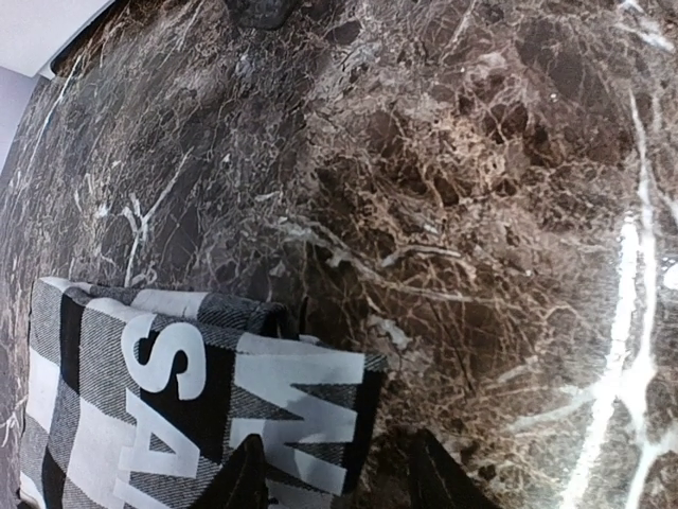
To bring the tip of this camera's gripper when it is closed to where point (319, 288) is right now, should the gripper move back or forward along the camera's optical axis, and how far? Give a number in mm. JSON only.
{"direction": "forward", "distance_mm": 34}

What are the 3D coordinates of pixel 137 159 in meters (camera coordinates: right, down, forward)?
(-0.111, -0.056, 0.185)

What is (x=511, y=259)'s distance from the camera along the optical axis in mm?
103

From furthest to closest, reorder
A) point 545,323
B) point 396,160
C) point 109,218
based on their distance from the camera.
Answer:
1. point 109,218
2. point 396,160
3. point 545,323

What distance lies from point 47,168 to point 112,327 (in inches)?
9.47

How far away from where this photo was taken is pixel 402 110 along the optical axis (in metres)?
0.127

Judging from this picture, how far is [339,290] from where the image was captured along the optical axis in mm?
124

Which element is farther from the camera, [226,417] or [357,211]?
[357,211]

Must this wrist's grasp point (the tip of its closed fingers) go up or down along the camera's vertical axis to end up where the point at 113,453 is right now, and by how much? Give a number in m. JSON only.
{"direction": "down", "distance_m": 0.020}

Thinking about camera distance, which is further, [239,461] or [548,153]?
[548,153]

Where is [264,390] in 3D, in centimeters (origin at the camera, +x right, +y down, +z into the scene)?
(-1.8, 3.8, 9.6)

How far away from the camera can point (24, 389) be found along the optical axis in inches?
8.18

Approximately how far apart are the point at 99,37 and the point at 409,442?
0.415 meters

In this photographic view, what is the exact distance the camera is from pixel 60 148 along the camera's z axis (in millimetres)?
241

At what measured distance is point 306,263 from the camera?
0.130 meters

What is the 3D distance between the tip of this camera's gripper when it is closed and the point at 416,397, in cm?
3.0

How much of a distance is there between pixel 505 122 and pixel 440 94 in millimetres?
27

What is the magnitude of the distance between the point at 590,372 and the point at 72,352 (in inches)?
7.59

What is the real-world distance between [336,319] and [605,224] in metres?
0.096

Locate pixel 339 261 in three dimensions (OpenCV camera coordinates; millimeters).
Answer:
(3, 2, 125)

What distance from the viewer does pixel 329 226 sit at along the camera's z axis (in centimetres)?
13.0

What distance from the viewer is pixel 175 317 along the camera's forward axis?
0.114 metres

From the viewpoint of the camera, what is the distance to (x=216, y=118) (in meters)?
0.164

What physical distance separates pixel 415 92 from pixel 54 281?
0.626 ft

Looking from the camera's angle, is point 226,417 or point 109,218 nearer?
point 226,417

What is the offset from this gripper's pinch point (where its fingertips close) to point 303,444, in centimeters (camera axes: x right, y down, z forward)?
(-1.0, -0.1, 0.0)

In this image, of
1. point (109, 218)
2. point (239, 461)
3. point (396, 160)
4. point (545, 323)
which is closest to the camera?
point (239, 461)
